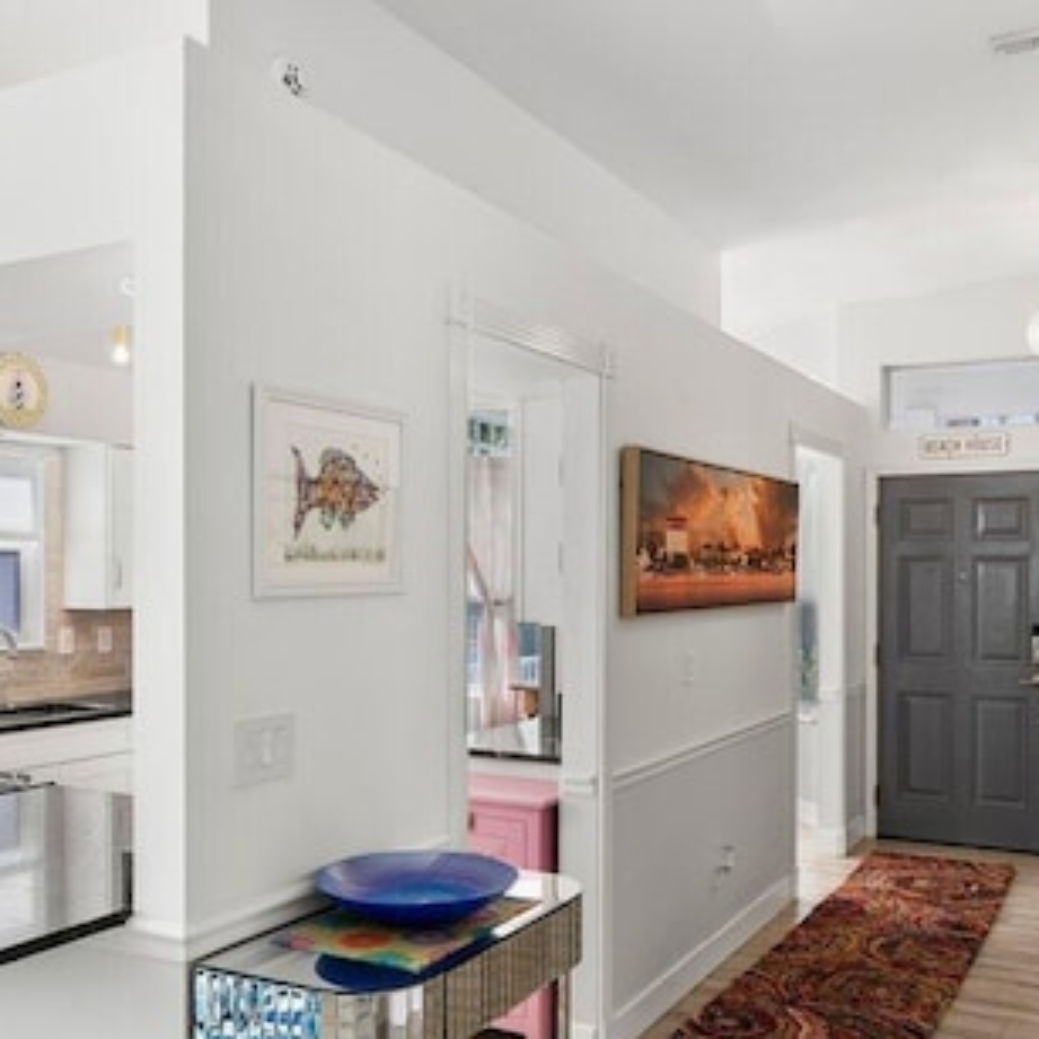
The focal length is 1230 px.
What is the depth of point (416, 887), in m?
2.383
